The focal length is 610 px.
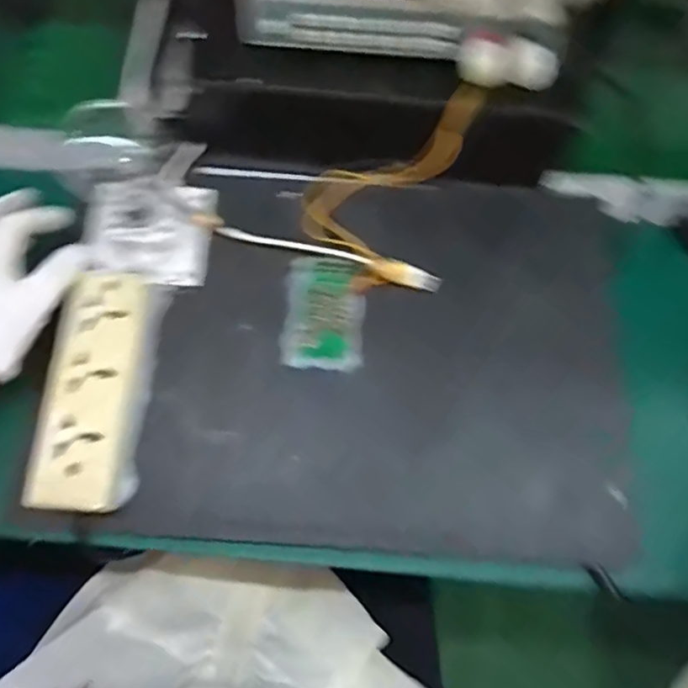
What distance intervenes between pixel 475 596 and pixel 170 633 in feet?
2.30

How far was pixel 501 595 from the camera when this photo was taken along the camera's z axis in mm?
1023

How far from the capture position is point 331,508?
45.7cm

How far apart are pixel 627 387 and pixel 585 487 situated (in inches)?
3.52

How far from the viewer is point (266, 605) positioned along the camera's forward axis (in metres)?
0.55

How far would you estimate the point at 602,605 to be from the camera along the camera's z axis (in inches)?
35.13

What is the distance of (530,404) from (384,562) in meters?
0.19

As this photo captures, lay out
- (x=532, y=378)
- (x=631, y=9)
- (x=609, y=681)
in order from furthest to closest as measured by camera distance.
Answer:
(x=609, y=681) → (x=631, y=9) → (x=532, y=378)

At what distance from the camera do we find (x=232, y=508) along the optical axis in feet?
1.44

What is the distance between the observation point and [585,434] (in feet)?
1.67

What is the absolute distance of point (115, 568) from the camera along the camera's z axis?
0.59 meters

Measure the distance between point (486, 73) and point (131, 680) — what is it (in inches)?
19.64

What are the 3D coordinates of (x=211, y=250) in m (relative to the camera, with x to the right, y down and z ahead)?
(-0.107, -0.076, 0.492)

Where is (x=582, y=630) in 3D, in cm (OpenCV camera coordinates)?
(34.6, 41.6, 90.5)

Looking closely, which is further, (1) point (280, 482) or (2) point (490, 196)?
(2) point (490, 196)

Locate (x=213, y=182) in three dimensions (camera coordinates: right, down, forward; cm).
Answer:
(-11.0, -13.6, 51.1)

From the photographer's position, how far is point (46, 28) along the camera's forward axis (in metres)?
0.58

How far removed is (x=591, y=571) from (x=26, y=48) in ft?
2.18

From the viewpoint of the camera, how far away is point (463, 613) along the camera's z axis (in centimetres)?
106.5

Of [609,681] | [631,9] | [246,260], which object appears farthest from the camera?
[609,681]

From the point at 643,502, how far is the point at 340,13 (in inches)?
16.36

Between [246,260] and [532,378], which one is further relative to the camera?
[532,378]

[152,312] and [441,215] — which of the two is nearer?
[152,312]
